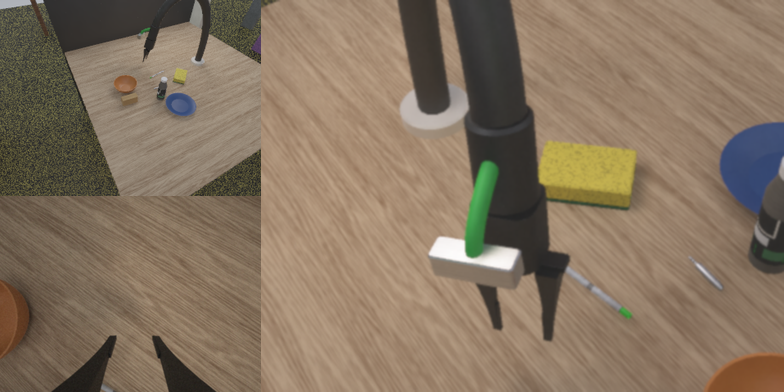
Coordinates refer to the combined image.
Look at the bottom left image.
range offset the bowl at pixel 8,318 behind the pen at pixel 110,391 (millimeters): 33
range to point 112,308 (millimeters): 204
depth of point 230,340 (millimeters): 179
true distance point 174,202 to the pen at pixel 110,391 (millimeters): 327
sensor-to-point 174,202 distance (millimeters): 204
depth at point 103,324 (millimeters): 204
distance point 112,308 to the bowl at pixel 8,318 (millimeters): 194
